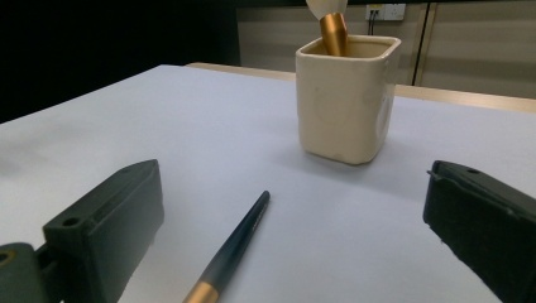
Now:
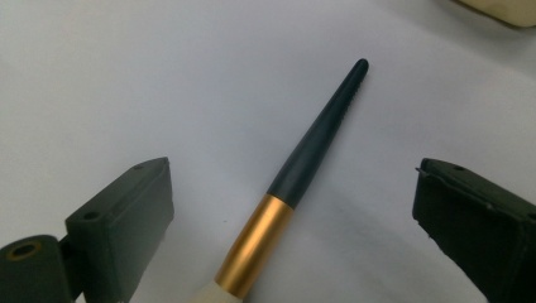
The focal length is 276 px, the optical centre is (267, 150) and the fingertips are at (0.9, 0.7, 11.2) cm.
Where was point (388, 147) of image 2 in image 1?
[290, 241]
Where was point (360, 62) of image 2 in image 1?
[265, 192]
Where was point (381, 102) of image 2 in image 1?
[281, 215]
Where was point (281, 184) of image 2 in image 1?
[208, 274]
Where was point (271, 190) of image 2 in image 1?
[201, 279]
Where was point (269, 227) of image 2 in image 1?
out of view
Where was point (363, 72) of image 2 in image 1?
[266, 198]
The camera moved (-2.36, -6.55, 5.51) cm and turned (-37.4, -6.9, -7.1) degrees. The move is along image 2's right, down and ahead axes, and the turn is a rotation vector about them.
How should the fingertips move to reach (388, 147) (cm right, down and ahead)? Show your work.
Same point in image 1: (290, 241)
Lens distortion: small
With the camera's turn undone = (290, 241) rotated by (37.4, 6.9, 7.1) degrees = (325, 59)
Shift in y = 59 - 147 = -88 px
Pixels from centre = 59 - 150 = -91 px
Depth = (focal length * move down - pixels from centre * move ahead) / shift = (276 * (-6.55) - (-91) * 5.51) / (-88) = (-1807.8 - (-501.41)) / (-88) = -1306.39 / (-88) = 14.8 cm
Right of the camera = (x - centre x) * depth / focal length = (388 - 267) * 14.8 / 276 = 6.5 cm
Down from the camera = (y - centre y) * depth / focal length = (147 - 150) * 14.8 / 276 = -0.2 cm
From the fingertips = (right, down, depth) - fingertips = (6.5, -0.2, 14.8) - (0.9, 0.7, 11.2) = (5.6, -0.9, 3.6) cm
Between the fingers? no
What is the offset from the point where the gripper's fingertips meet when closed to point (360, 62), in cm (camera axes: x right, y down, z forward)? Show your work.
Same point in image 1: (265, 192)
Lens distortion: small
With the camera's turn undone = (265, 192) rotated by (37.4, 6.9, 7.1) degrees = (308, 0)
Shift in y = 0 - 62 = -62 px
Pixels from centre = 0 - 150 = -150 px
Depth = (focal length * move down - pixels from centre * move ahead) / shift = (276 * (-6.55) - (-150) * 5.51) / (-62) = (-1807.8 - (-826.5)) / (-62) = -981.3 / (-62) = 15.8 cm
Right of the camera = (x - centre x) * depth / focal length = (360 - 267) * 15.8 / 276 = 5.3 cm
Down from the camera = (y - centre y) * depth / focal length = (62 - 150) * 15.8 / 276 = -5.0 cm
From the fingertips = (right, down, depth) - fingertips = (5.3, -5.0, 15.8) - (0.9, 0.7, 11.2) = (4.4, -5.7, 4.6) cm
Between the fingers? no
